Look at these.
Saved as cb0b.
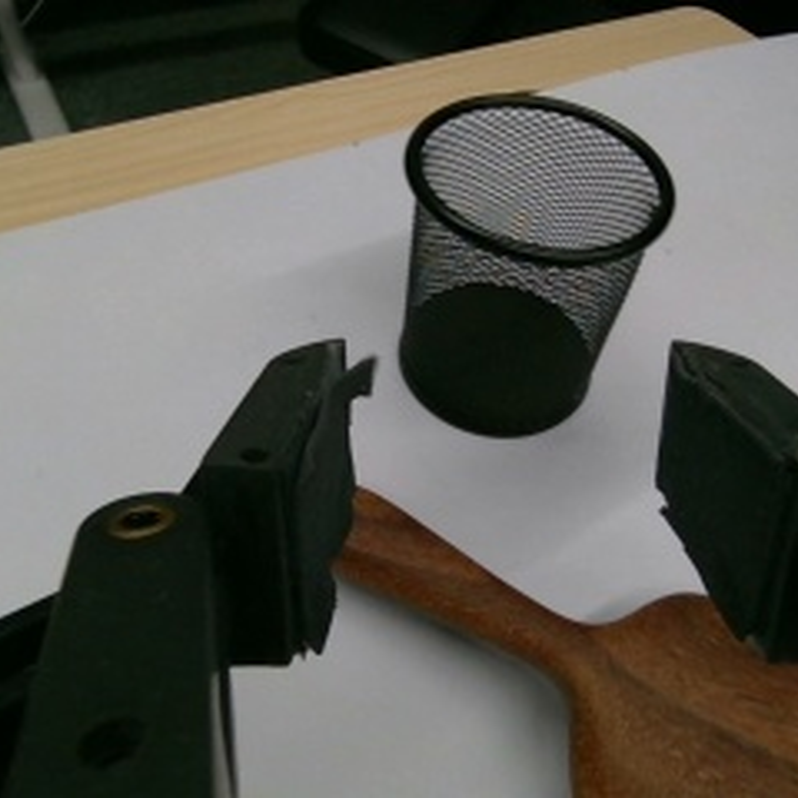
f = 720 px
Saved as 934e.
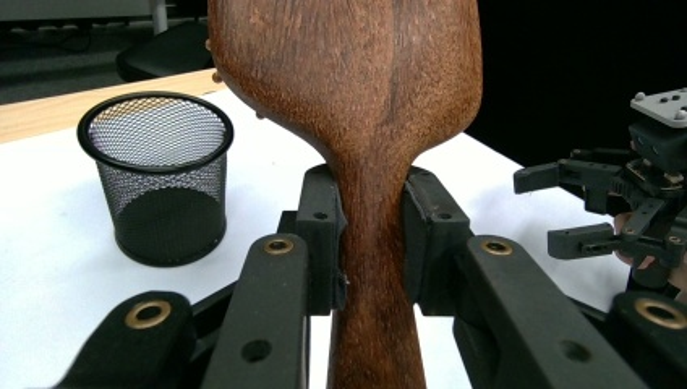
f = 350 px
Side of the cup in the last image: left.
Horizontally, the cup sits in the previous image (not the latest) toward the right.
